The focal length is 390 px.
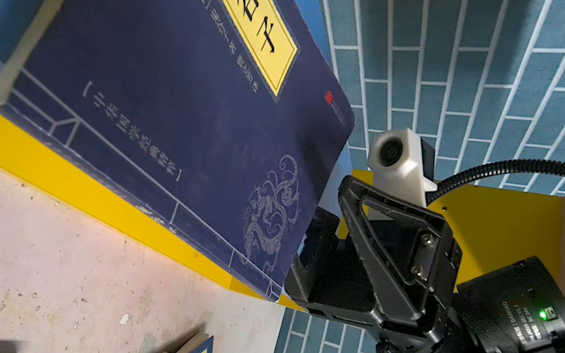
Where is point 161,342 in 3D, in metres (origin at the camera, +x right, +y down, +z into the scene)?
(-0.139, 0.177, 0.417)

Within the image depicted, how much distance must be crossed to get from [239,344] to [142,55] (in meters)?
0.592

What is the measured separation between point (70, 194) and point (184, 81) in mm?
188

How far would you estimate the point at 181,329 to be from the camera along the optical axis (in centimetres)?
45.3

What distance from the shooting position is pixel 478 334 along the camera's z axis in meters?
0.257

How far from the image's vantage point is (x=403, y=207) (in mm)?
221

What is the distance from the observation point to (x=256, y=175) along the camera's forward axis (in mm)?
182

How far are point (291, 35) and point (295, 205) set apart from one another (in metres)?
0.082

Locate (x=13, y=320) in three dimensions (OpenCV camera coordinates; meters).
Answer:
(-0.187, 0.093, 0.247)

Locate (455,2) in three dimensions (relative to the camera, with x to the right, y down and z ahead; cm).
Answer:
(19.7, -18.5, 48.2)

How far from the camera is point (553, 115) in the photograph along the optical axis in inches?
23.03

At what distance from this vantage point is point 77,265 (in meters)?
0.296

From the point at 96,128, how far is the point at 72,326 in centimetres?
25.7

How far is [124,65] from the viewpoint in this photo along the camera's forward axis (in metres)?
0.116

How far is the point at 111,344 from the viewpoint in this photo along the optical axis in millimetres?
342

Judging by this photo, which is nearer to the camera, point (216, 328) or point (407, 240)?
point (407, 240)

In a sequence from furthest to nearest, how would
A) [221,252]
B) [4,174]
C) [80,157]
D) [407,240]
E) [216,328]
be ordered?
[216,328] → [4,174] → [407,240] → [221,252] → [80,157]

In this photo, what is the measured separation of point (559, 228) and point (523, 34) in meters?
0.215

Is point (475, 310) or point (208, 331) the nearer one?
point (475, 310)

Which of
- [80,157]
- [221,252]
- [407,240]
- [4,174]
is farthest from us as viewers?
[4,174]

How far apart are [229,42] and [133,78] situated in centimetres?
5.4

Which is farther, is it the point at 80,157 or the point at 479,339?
the point at 479,339

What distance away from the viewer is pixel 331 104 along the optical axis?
0.237 metres
